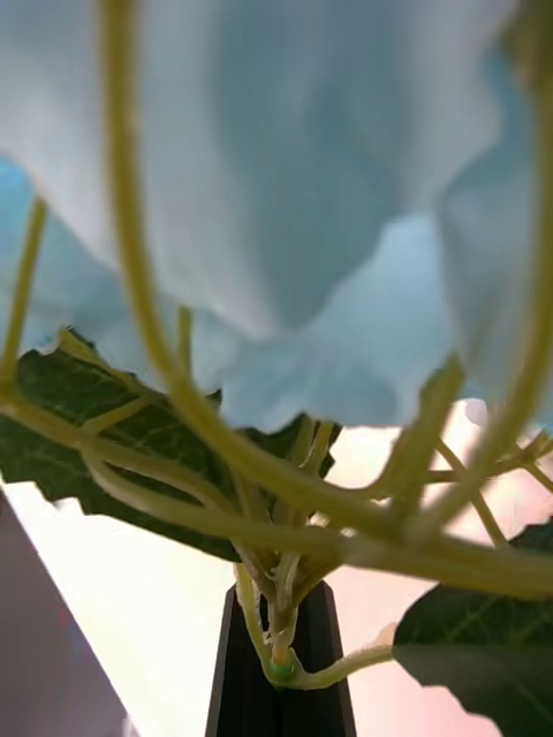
Operator: Which is farther from the spot the photo was taken from, pixel (74, 590) or pixel (176, 616)?
Robot: pixel (74, 590)
Operator: From where this photo was taken, how far away is pixel (86, 615)? (in m)
Robot: 0.517 m
Operator: Which is closest to the camera between pixel (180, 697) and pixel (61, 574)?
Robot: pixel (180, 697)
Operator: Compute the depth of pixel (153, 578) in camera coordinates. (in m)
Robot: 0.457 m
Operator: From where this photo was taken, how far away is pixel (341, 584)? (in m)
Robot: 0.326 m
Operator: Any idea how far pixel (180, 697) is from pixel (341, 584)? (in m)
Robot: 0.204 m
Operator: How distant is pixel (61, 574) from pixel (176, 616)? (in m)
Robot: 0.233 m
